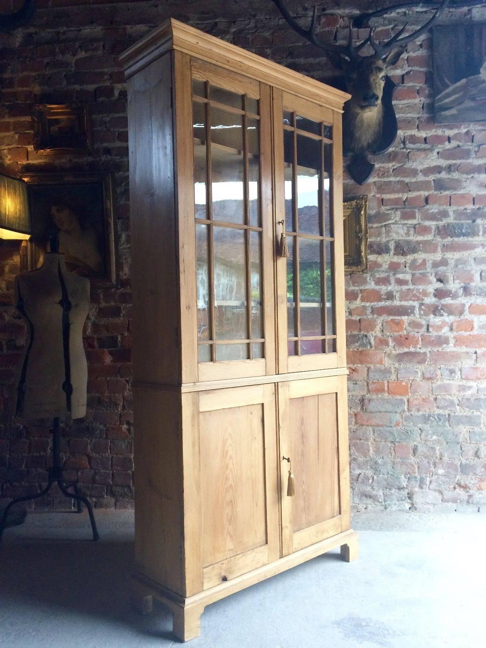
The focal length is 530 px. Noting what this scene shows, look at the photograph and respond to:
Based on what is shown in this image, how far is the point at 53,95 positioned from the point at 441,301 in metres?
2.66

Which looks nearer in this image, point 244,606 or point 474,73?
point 244,606

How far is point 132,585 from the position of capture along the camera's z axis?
7.17ft

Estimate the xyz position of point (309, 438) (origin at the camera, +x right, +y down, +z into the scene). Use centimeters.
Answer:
(31, 54, 249)

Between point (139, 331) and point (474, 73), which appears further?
point (474, 73)

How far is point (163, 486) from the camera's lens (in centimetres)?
207

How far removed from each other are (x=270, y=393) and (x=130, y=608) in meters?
1.05

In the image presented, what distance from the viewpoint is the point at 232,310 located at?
2201mm

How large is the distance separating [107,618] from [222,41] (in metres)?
2.31

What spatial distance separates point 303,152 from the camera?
8.27ft

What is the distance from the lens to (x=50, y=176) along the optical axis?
3.17m

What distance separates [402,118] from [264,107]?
1.31 metres

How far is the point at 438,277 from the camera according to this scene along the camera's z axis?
320cm

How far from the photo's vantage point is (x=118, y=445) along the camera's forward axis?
3.22 m

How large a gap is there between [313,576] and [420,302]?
168 cm

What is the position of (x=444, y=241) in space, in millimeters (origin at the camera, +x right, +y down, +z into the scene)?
(1214, -497, 3193)

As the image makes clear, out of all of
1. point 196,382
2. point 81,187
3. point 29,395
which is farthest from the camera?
point 81,187

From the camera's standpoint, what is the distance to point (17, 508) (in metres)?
3.19

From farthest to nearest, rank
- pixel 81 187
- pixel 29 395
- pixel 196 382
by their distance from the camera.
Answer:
pixel 81 187, pixel 29 395, pixel 196 382

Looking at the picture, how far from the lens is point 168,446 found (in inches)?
80.5

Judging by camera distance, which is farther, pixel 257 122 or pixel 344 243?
pixel 344 243

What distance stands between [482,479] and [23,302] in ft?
9.16

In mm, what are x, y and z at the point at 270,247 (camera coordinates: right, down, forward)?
(122, -337, 2324)
